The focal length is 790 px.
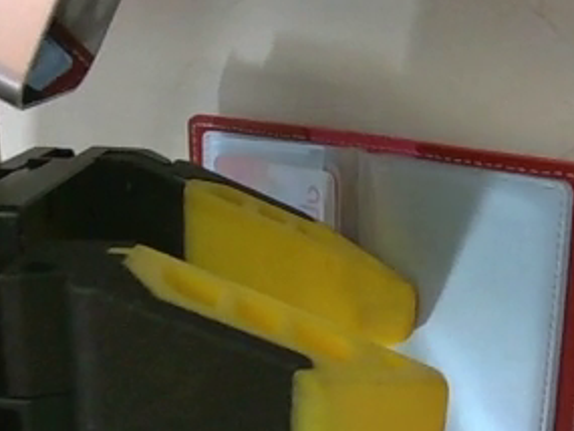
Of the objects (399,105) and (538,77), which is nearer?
(538,77)

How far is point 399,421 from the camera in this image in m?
0.130

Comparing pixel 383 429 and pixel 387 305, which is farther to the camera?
pixel 387 305

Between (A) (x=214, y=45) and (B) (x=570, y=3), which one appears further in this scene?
(A) (x=214, y=45)

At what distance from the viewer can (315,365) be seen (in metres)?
0.121

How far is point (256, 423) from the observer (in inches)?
4.66

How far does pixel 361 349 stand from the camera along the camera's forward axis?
13.3cm

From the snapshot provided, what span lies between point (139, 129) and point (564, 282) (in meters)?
0.197

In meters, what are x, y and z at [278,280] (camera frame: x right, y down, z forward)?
(-0.002, 0.016, 0.189)

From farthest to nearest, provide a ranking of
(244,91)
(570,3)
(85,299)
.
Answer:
(244,91), (570,3), (85,299)

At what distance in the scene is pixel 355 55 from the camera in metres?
0.207

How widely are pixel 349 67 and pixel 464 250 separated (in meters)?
0.063

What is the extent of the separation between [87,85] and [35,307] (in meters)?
0.239

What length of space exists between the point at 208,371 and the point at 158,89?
19.3cm

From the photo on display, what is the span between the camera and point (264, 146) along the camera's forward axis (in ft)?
0.755

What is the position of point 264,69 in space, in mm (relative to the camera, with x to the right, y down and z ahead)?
(-6, -43, 239)

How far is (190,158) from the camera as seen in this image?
10.64 inches

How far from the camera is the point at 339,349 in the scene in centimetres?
13.2

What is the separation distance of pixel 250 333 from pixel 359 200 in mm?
86

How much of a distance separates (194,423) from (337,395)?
0.87 inches

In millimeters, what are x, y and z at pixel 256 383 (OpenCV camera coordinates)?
(-4, 25, 117)

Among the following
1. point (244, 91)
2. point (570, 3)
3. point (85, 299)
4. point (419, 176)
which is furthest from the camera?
point (244, 91)

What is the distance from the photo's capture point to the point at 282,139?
229 millimetres
